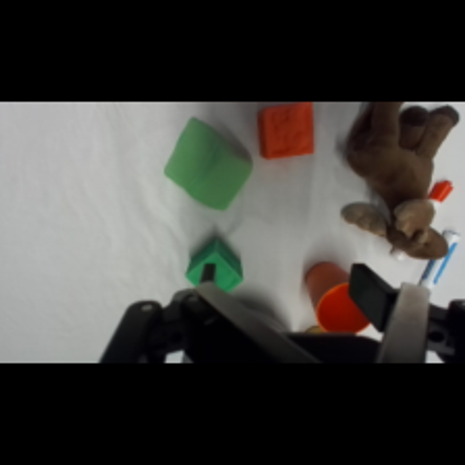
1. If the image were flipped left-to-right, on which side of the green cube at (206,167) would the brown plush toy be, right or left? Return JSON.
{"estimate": "left"}
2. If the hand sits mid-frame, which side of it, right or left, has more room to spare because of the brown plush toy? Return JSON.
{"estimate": "left"}
